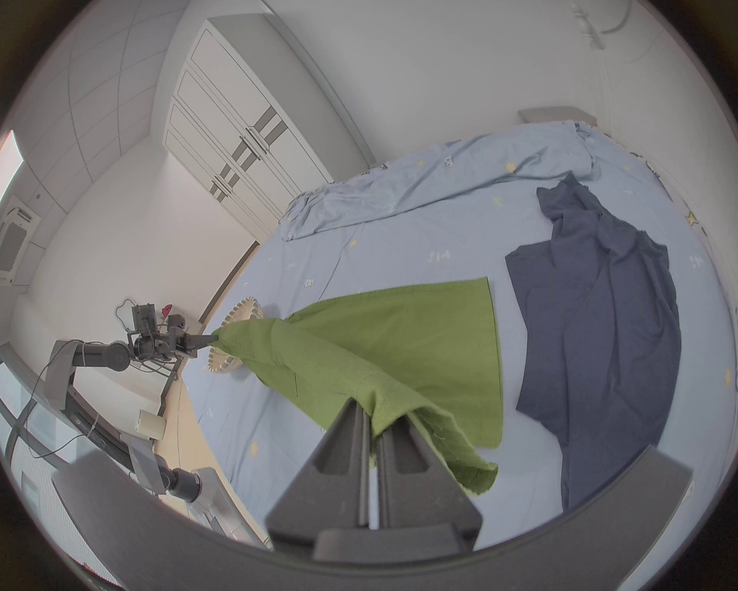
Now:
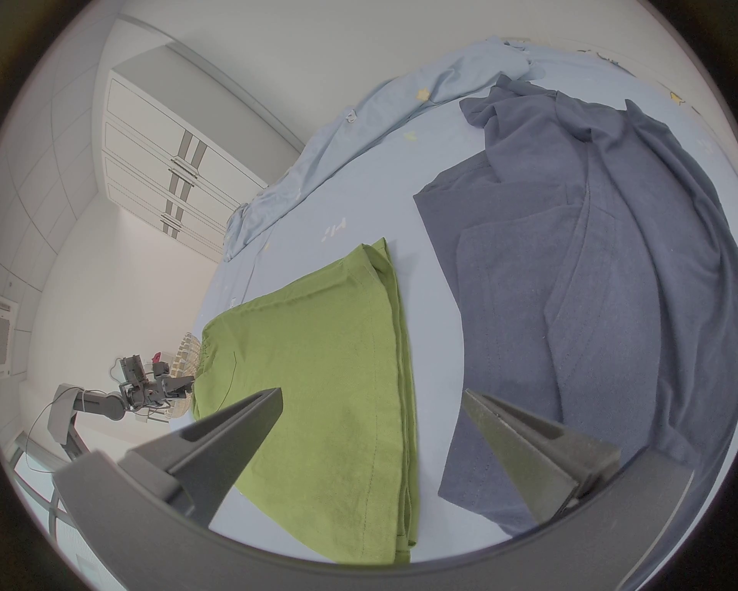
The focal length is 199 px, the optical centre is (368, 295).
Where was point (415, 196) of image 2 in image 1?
[506, 257]
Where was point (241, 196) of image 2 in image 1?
[304, 184]
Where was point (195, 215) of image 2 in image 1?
[249, 186]
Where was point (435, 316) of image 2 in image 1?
[513, 327]
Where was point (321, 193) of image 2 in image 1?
[415, 217]
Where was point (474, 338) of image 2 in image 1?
[532, 339]
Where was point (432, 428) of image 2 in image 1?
[510, 378]
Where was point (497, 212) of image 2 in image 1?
[550, 284]
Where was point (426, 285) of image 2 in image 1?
[509, 311]
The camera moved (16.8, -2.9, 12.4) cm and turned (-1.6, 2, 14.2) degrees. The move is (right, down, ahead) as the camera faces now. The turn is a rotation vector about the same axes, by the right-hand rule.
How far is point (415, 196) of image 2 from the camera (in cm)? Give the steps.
In image 1: (506, 257)
Lens distortion: too large to triangulate
Depth ≈ 21.2 cm
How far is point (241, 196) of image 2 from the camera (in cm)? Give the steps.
In image 1: (304, 184)
Lens distortion: too large to triangulate
Depth ≈ 115.6 cm
